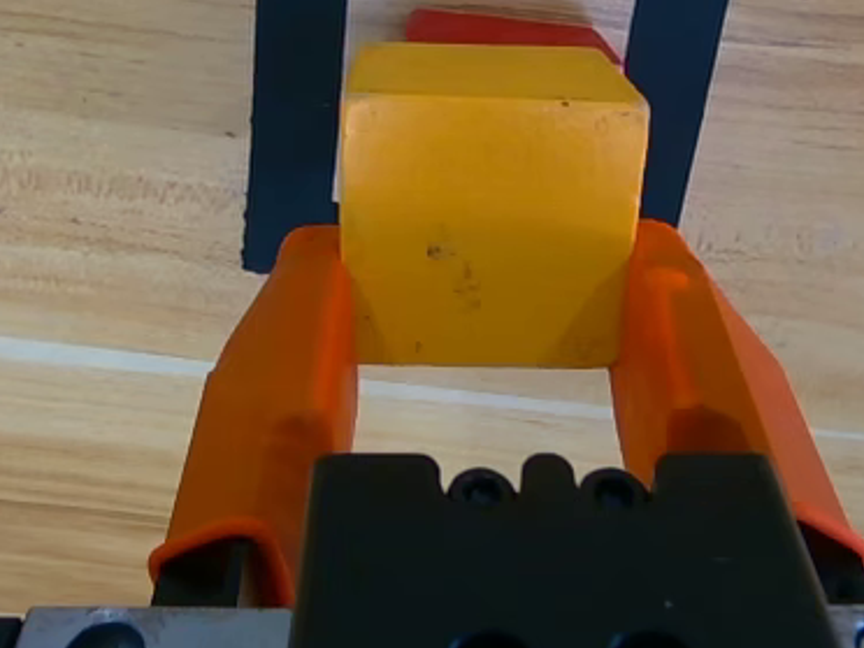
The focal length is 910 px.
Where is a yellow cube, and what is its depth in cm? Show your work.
Location: (493, 161)
Endpoints: (339, 202), (637, 208)
Span in the image = sqrt((637 - 339)^2 + (208 - 202)^2) = 298 px
Actual span ≈ 4.0 cm
Depth = focal length * actual span / span in the image = 910 * 4.0 / 298 = 12.2 cm
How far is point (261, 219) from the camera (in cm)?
21.7
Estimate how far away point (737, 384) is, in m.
0.102
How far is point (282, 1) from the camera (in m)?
0.199
